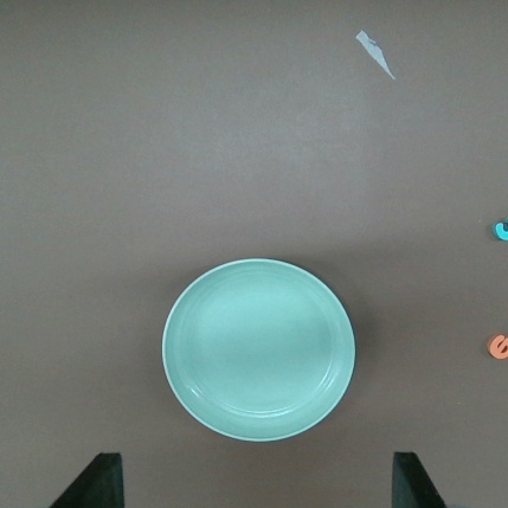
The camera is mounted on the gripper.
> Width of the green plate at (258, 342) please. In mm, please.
196 millimetres
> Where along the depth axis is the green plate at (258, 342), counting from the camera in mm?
491 millimetres
